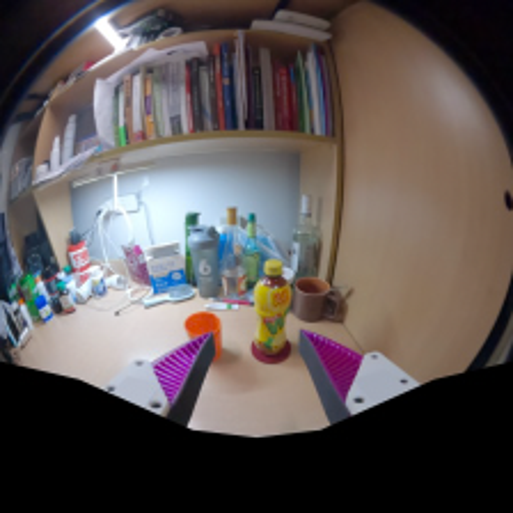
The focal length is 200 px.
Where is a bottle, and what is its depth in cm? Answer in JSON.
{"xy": [273, 294], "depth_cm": 33.5}
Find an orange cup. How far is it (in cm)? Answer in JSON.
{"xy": [200, 324], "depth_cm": 40.9}
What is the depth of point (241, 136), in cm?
38.1
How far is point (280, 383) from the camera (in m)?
0.340
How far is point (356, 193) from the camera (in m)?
0.409
